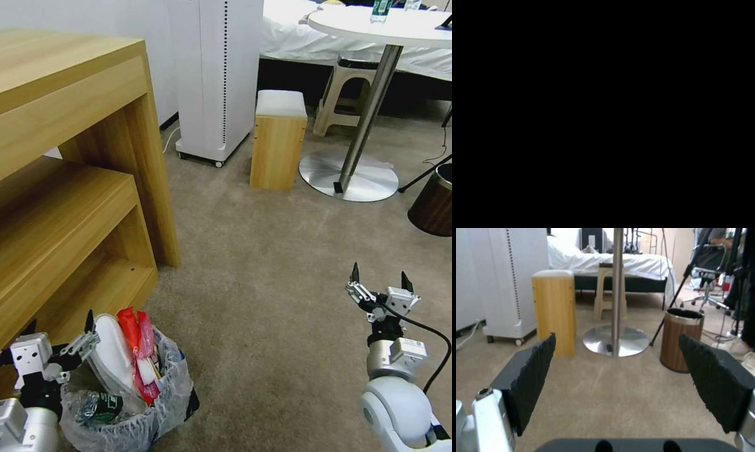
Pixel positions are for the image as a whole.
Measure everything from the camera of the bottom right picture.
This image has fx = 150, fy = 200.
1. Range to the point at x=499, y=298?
108.5 cm
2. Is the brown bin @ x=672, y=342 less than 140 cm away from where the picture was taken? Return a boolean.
true
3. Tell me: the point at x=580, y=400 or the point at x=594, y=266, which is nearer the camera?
the point at x=580, y=400
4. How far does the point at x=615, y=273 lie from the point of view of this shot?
111.2 cm
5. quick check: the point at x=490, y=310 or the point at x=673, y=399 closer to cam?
the point at x=673, y=399
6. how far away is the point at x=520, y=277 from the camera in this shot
113.1 cm
